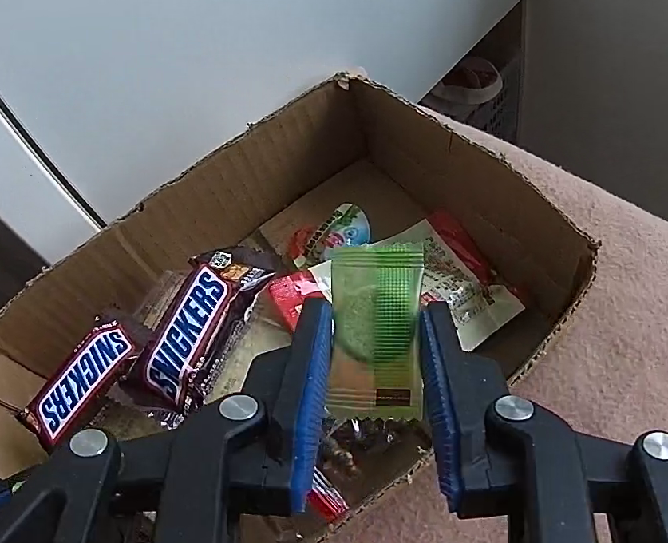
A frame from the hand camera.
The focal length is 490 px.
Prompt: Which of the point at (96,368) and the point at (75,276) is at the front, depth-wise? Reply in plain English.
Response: Closer: the point at (96,368)

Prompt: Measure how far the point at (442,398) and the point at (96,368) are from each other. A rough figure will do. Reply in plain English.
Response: Approximately 16 cm.

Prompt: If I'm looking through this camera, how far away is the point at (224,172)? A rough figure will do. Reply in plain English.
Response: Its depth is about 24 cm.

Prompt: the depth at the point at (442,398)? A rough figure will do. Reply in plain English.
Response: I'd estimate 9 cm.

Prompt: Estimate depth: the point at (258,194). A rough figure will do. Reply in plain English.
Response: About 26 cm.

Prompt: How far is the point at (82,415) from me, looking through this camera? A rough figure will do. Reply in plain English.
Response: Around 18 cm.

